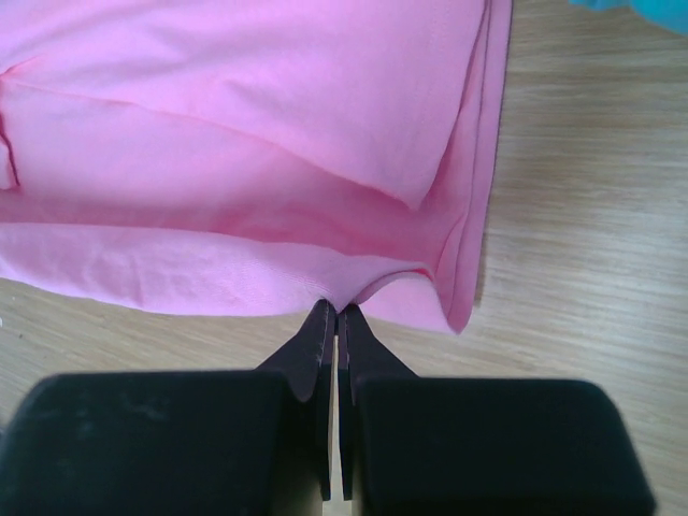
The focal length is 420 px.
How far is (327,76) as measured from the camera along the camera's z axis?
221 mm

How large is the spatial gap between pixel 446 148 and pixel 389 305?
0.09 metres

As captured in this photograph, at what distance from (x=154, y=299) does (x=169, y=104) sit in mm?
128

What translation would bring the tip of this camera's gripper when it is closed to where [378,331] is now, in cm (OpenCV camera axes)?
(2.3, 2.8, 11.2)

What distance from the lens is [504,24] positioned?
0.589ft

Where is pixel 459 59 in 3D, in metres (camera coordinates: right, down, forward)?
(0.052, -0.091, 0.192)

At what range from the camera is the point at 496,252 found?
0.696ft

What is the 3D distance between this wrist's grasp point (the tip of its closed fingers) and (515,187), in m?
0.11

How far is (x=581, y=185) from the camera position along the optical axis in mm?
185

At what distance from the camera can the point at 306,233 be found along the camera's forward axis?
255 millimetres

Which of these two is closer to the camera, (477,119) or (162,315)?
(477,119)

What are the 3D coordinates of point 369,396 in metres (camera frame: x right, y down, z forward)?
(0.002, 0.012, 0.036)

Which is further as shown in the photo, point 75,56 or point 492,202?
point 75,56

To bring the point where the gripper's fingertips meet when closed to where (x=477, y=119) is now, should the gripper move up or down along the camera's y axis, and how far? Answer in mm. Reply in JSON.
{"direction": "up", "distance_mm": 82}

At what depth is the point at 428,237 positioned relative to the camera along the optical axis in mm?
223

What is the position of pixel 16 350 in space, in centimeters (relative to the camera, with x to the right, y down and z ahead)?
(-42.4, 12.0, 53.6)

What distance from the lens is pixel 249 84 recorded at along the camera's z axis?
241mm

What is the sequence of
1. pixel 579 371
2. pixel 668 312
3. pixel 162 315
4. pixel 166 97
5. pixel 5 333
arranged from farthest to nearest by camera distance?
1. pixel 5 333
2. pixel 162 315
3. pixel 166 97
4. pixel 579 371
5. pixel 668 312

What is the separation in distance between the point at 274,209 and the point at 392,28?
12.2 cm

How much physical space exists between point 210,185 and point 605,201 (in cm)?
23.0

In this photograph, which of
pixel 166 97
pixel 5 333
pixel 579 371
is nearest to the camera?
pixel 579 371

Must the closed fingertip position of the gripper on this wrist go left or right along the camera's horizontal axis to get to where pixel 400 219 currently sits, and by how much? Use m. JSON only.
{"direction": "right", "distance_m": 0.032}

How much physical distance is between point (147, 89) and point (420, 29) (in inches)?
7.41

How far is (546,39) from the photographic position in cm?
17.4

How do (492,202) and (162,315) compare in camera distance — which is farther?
(162,315)

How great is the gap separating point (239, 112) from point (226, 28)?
4.7 cm

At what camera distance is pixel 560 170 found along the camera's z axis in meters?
0.19
